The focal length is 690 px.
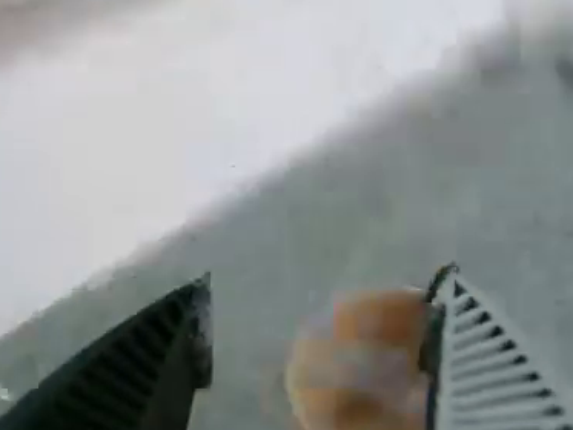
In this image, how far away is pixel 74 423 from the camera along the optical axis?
9.4cm

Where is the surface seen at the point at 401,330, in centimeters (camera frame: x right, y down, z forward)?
(4.7, 4.7, 29.0)

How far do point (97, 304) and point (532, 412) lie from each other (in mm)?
465

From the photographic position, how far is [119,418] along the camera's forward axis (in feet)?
0.316

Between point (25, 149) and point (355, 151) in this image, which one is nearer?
point (25, 149)

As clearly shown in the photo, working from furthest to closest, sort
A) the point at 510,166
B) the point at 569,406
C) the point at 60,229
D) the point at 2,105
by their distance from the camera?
1. the point at 510,166
2. the point at 60,229
3. the point at 2,105
4. the point at 569,406

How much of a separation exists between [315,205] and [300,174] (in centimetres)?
4.1

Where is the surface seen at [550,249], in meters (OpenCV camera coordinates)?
(0.187, 0.024, 0.512)

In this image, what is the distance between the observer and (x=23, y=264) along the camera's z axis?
49.6cm

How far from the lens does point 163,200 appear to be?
54.6 cm

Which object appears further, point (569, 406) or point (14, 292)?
point (14, 292)

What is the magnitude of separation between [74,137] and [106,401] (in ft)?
1.299

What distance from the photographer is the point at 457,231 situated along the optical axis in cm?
53.4

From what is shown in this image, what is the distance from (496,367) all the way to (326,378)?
0.185 m

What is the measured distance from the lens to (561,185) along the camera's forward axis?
0.555 meters

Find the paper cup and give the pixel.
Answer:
(360, 401)

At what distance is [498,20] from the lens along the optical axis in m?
0.685

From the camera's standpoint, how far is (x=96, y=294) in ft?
1.737
